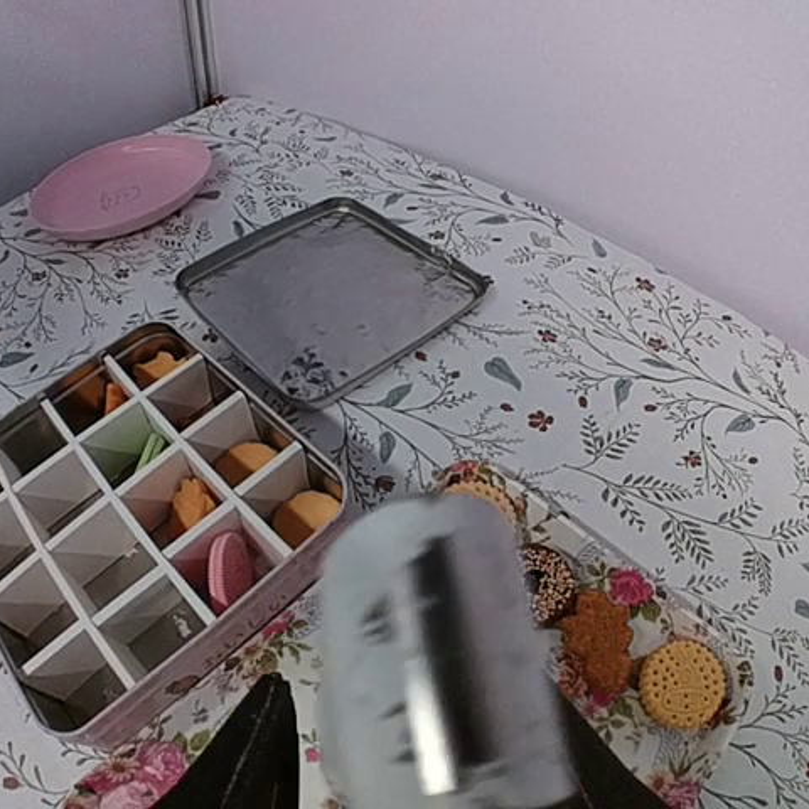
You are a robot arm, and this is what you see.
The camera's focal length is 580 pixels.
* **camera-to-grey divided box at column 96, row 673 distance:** 23.8 cm
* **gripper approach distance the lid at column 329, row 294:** 35.7 cm
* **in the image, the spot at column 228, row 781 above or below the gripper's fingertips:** below
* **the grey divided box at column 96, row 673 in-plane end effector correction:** left: 14.8 cm, then down: 13.7 cm
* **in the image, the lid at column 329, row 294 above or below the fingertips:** above
